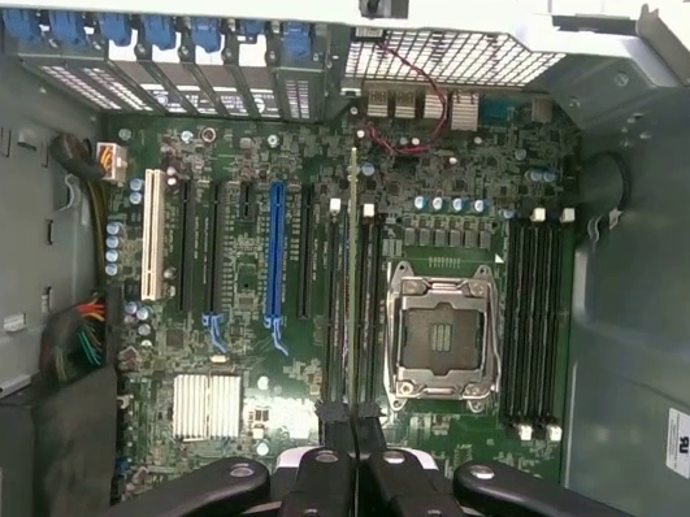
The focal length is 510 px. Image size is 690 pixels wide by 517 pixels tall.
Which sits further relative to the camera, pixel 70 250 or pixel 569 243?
pixel 569 243

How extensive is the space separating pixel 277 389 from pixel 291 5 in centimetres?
24.5

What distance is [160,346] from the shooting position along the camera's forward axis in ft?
1.135

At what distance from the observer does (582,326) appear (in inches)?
13.90

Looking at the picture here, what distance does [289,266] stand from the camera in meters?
0.350

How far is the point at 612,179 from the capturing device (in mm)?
320

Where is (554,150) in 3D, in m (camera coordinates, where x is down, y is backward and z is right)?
(-0.076, -0.360, 0.146)

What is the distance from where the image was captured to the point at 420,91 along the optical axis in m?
0.330

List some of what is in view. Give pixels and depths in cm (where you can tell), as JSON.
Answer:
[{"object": "socket", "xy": [439, 335], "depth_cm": 35.5}, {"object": "ram", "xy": [354, 266]}]

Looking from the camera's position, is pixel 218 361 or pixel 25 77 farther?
pixel 218 361

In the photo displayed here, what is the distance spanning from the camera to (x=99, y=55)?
0.235 m

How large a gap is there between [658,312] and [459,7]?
18.8cm

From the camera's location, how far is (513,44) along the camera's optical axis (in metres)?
0.253

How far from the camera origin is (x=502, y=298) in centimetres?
36.0

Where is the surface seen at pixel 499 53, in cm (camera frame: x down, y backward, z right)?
(-10.6, -26.6, 8.0)

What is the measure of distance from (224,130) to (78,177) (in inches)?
3.83

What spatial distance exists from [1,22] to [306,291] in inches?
8.68

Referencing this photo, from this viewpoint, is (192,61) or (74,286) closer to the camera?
(192,61)
